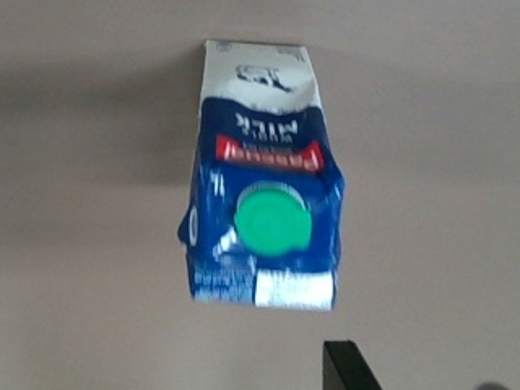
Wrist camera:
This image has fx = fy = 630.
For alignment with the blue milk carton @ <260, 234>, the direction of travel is right.
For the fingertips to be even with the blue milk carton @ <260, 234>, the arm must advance 132 millimetres.
